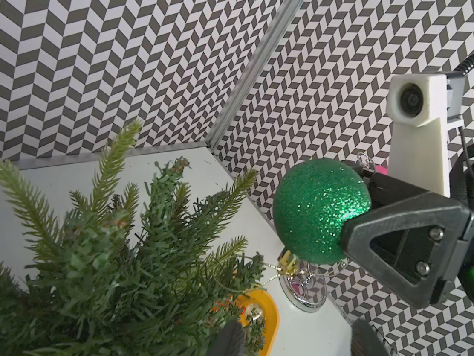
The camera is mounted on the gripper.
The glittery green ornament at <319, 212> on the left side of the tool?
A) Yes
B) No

B

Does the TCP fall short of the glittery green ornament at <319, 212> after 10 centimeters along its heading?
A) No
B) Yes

A

